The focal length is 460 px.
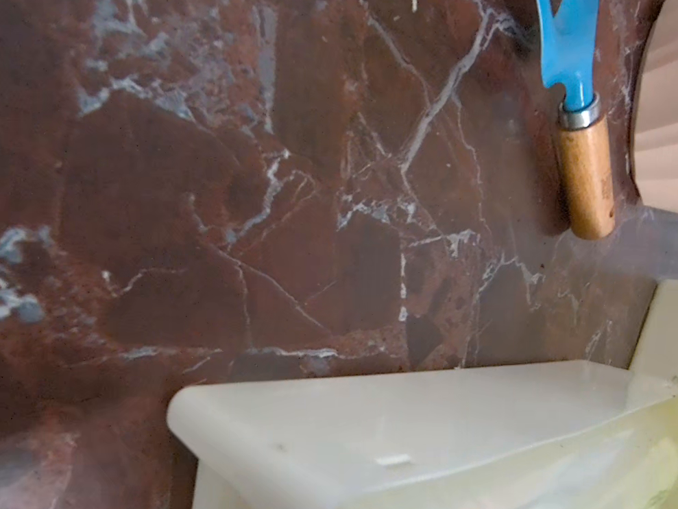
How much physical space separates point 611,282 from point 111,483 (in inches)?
15.91

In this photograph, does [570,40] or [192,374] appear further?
[570,40]

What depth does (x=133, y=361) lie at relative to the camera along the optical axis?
0.371ft

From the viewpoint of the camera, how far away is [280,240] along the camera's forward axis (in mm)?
146

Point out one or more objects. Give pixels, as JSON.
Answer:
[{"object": "cream dispenser", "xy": [399, 435]}]

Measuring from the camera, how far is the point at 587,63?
24.2 centimetres

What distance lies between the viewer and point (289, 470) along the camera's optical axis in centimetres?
8.7

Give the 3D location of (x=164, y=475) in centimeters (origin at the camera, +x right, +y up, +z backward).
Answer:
(-5.1, -6.0, -12.2)

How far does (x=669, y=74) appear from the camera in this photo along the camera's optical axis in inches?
13.63

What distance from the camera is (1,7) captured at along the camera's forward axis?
0.09 m

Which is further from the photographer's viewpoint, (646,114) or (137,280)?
(646,114)

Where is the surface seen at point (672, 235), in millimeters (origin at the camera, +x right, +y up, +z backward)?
(330, 14, -526)

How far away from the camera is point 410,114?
7.36 inches

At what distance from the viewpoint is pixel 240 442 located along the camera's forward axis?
0.10 m

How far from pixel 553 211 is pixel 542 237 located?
1.8 centimetres

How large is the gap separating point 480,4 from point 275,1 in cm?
11.1

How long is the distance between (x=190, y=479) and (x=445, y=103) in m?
0.17

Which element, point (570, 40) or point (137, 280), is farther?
point (570, 40)
